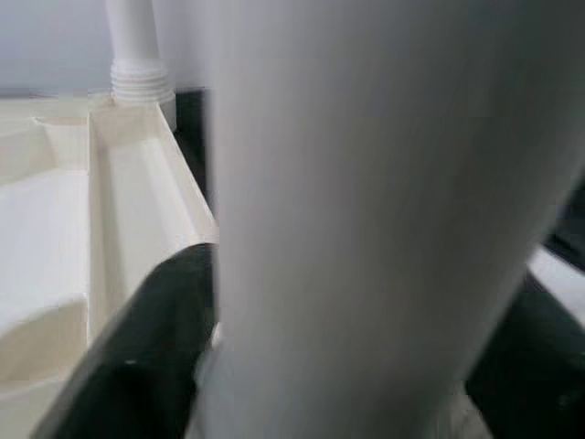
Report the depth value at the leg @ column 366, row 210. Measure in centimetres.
roughly 5.0 cm
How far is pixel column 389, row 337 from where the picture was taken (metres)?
roughly 0.060 m
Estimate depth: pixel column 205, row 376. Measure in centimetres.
roughly 6.9 cm
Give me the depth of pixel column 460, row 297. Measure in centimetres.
roughly 5.9 cm
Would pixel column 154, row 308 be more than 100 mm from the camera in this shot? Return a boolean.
false
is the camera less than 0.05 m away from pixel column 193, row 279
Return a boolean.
false
